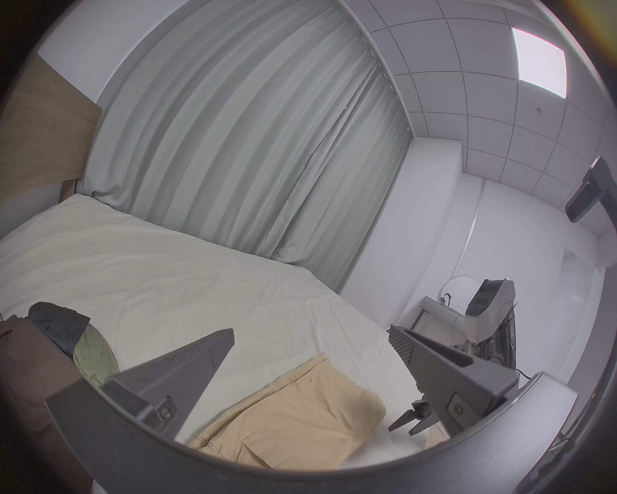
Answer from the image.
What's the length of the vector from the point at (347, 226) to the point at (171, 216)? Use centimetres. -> They're about 167.5 centimetres apart.
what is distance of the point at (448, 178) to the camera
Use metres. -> I'd say 1.687 metres.
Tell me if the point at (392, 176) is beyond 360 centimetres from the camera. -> No
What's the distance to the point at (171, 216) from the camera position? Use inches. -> 33.7 inches.
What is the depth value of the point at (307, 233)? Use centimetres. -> Looks like 157.7 centimetres.
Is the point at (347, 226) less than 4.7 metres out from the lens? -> Yes
